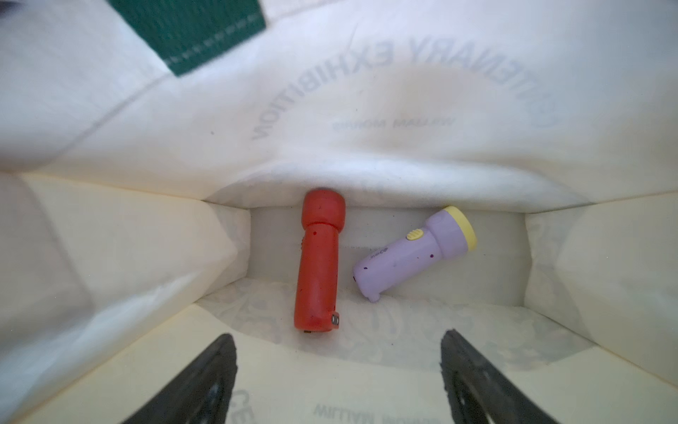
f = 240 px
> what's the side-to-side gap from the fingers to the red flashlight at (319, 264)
left: 18mm
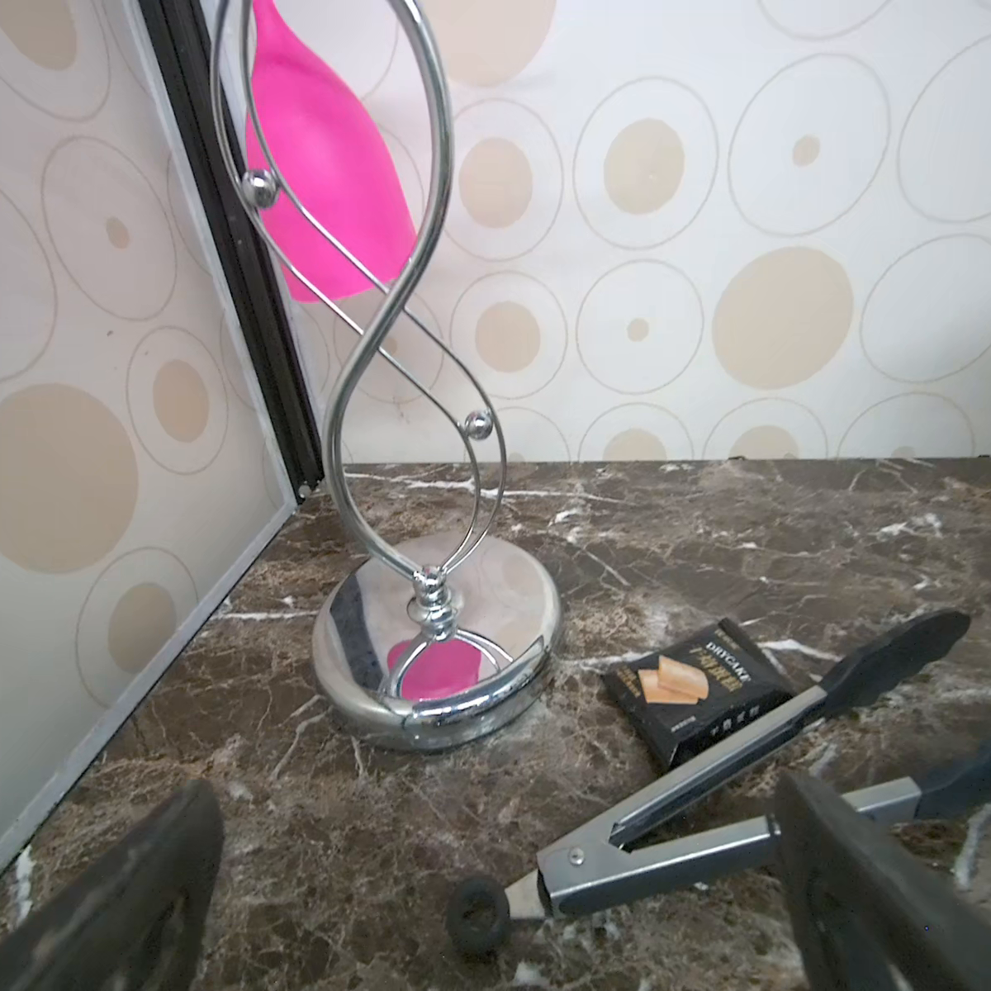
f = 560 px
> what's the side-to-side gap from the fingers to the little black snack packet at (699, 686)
right: 96mm
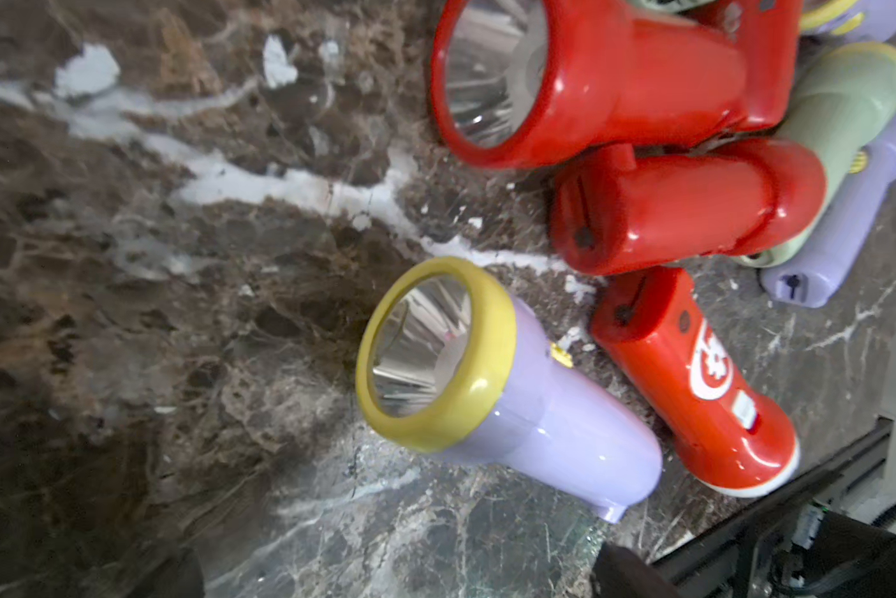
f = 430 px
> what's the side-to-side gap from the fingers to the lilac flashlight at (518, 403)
right: 27mm
